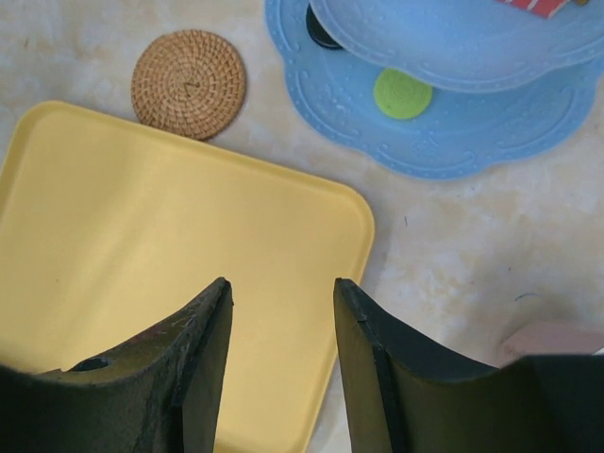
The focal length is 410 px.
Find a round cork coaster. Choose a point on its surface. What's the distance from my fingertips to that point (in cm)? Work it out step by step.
Where the fingertips would meet: pixel (284, 285), depth ≈ 14.9 cm
Round cork coaster: pixel (188, 77), depth ≈ 33.9 cm
Forward = object depth - fingertip depth = 33.9 - 14.9 = 19.0 cm
Right of the fingertips ≈ -8.6 cm
Down from the fingertips ≈ -14.7 cm
Total distance = sqrt(forward^2 + right^2 + down^2) = sqrt(19.0^2 + (-8.6)^2 + (-14.7)^2) = 25.5 cm
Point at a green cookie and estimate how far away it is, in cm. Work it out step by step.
Position in the image: (402, 93)
Edges: (374, 84), (424, 108)
Apparent size = sqrt((424 - 374)^2 + (108 - 84)^2) = 55 px
True size ≈ 4.3 cm
Distance from the camera = focal length * true size / apparent size = 410 * 4.3 / 55 = 32.1 cm
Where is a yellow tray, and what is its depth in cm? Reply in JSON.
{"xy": [135, 212], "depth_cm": 33.3}
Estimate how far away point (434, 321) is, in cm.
30.8
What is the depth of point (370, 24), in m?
0.221
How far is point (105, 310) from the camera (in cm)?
33.1
